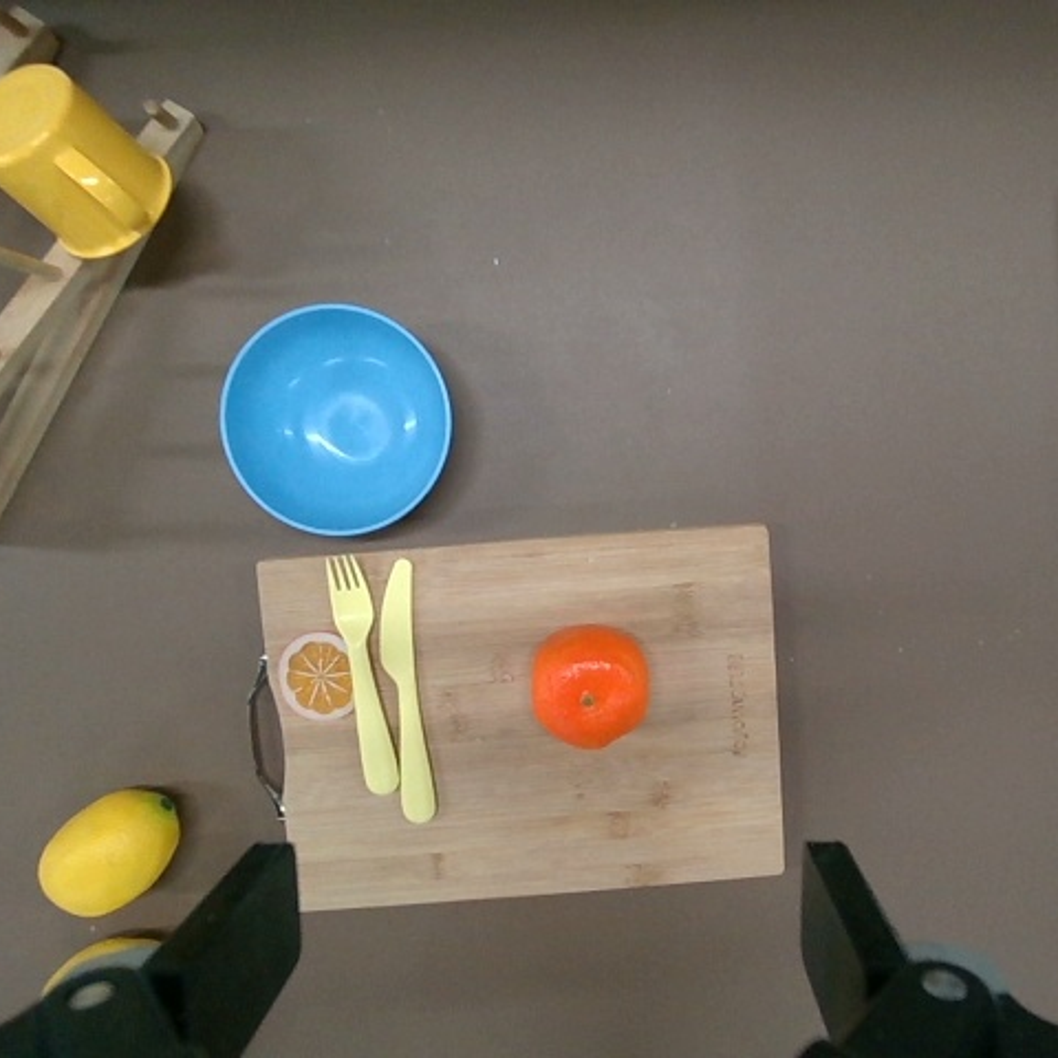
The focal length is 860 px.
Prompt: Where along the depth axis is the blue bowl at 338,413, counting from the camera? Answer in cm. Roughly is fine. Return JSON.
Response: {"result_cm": 54}

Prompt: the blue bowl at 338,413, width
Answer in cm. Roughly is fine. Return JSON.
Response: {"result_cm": 13}

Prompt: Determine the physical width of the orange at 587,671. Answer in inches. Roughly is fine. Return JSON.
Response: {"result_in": 3}

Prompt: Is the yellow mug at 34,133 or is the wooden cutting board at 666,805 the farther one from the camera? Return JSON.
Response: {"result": "wooden cutting board"}

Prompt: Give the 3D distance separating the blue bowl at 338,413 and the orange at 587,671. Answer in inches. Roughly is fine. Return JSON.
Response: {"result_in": 9}

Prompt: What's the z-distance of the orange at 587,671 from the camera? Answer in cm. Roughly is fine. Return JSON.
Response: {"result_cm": 50}

